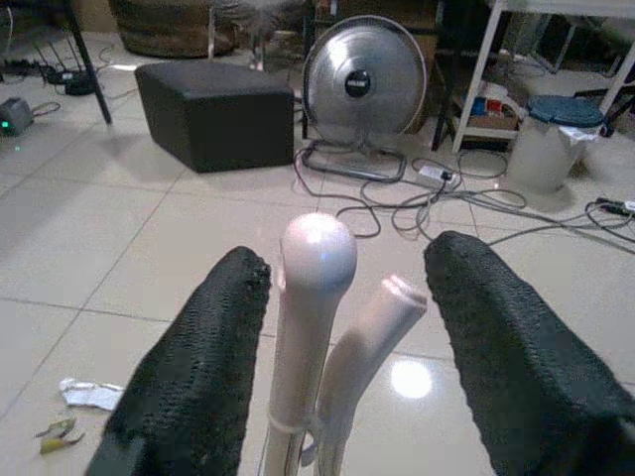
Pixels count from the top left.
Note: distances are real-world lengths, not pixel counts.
1. The spot at pixel (x=215, y=193) to the spot at pixel (x=402, y=118), how far?
0.68 metres
2. What margin of depth does the spot at pixel (x=609, y=100) have over the spot at pixel (x=211, y=351)?
1.34 metres
3. how much behind the spot at pixel (x=39, y=275) is the spot at pixel (x=215, y=193)
0.29 metres
4. how far away is the spot at pixel (x=571, y=222) from the camera in this shot
1.31 metres
5. Report the depth value at the spot at pixel (x=312, y=53).
1.36 metres
6. dist the spot at pixel (x=312, y=53) to the spot at pixel (x=39, y=275)?
1.06 metres
7. distance from camera to the spot at pixel (x=402, y=118)?
1.36 metres
